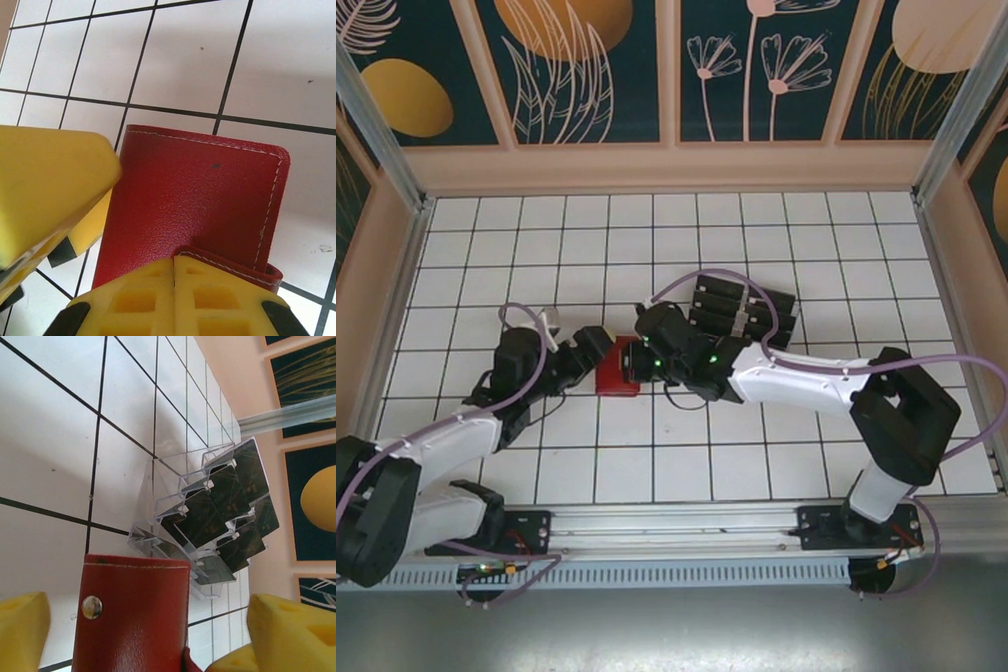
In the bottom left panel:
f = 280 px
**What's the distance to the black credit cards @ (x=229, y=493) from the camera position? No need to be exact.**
11 inches.

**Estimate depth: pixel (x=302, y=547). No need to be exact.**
29 inches.

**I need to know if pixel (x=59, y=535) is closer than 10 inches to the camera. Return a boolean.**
True

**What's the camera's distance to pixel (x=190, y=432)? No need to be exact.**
18 inches.

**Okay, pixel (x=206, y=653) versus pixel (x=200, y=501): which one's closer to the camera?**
Pixel (x=200, y=501).

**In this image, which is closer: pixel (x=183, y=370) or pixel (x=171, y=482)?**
Pixel (x=171, y=482).

